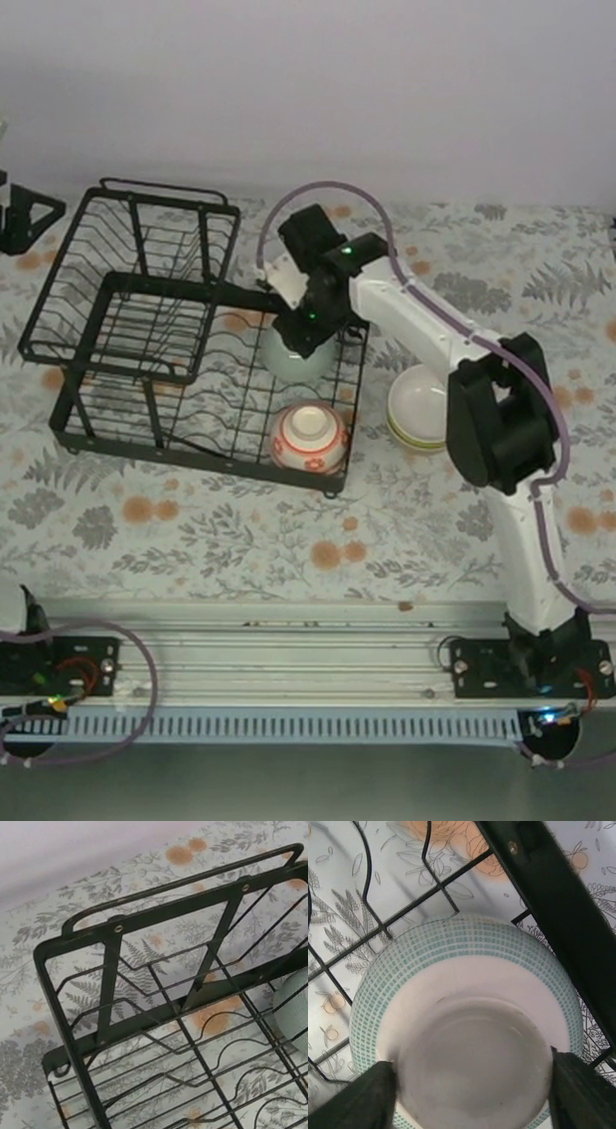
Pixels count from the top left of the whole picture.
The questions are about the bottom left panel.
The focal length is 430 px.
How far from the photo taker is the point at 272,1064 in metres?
0.492

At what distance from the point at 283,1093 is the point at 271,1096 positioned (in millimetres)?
15

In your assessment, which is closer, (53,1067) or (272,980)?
(53,1067)

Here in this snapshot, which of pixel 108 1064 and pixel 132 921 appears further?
pixel 108 1064

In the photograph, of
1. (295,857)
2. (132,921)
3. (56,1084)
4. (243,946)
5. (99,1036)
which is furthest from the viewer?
(243,946)

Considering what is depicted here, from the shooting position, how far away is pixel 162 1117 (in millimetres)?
446

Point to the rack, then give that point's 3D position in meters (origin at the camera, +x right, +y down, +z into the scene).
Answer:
(56, 1007), at (-0.052, 0.017, 0.231)

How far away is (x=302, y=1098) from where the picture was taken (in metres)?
0.475

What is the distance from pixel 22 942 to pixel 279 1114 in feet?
1.177

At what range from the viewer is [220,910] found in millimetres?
600

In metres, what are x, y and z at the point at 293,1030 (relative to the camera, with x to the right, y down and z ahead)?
(0.153, 0.060, 0.480)

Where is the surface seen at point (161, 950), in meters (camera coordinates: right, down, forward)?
(0.009, -0.032, 0.553)

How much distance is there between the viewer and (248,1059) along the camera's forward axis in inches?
19.13

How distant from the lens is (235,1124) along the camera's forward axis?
45.2cm

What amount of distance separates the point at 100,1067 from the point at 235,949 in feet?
0.771

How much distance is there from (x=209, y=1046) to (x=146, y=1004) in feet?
0.285

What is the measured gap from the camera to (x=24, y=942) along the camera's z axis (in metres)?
0.534

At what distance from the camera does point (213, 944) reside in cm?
35.8
